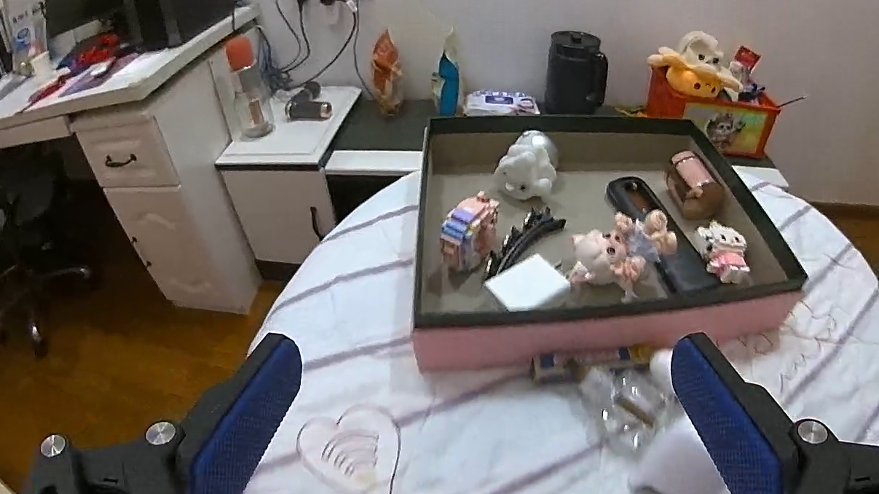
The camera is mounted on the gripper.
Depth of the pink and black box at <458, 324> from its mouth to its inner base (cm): 5.2 cm
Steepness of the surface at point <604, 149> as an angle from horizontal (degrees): 76 degrees
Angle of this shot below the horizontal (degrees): 44 degrees
